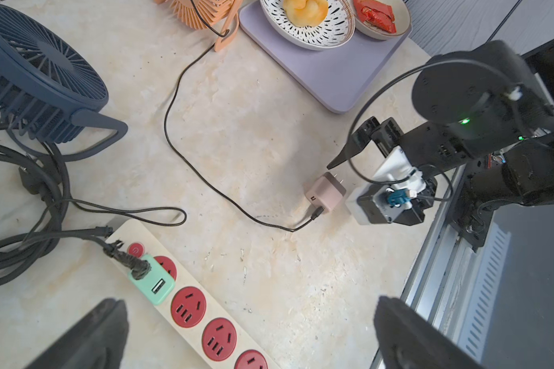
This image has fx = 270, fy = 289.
**How far must the arm move sideways so the gripper is aligned with the power strip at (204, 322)? (in centimetres)**
left by 4.0 cm

**How far forward, along the gripper's axis, is the power strip from the tips of the jaws? (in centimetres)**
about 11.3 cm

